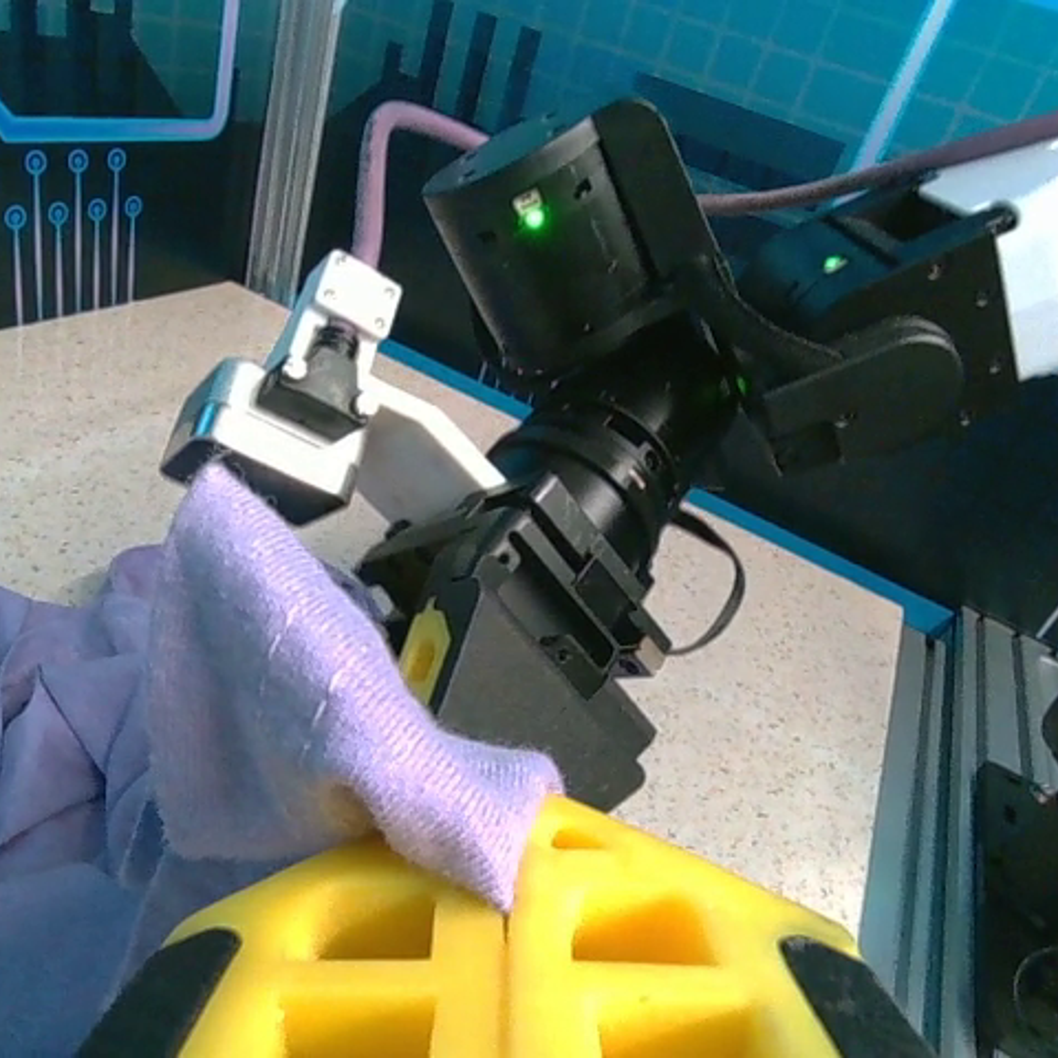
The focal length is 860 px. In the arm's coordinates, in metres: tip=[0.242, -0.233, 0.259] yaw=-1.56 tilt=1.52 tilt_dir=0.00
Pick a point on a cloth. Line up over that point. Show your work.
Cloth: pixel (34, 781)
Where the gripper would land: below the picture
Error right in the picture ~ -0.129 m
Error up in the picture ~ 0.161 m
Picture right, in the arm's axes = (cos(yaw), sin(yaw)) = (cos(-1.56), sin(-1.56)) = (0.011, -1.000)
Picture up, in the arm's axes = (-sin(yaw), cos(yaw)) = (1.000, 0.011)
Move = error right * picture right + error up * picture up = -0.129 * (0.011, -1.000) + 0.161 * (1.000, 0.011) = (0.160, 0.131) m
New position = tip + move = (0.242, -0.233) + (0.160, 0.131) = (0.402, -0.102) m
Distance to move = sqrt(0.160**2 + 0.131**2) = 0.207 m
Already lined up (within 0.02 m)? 0.207 >= 0.02, so no
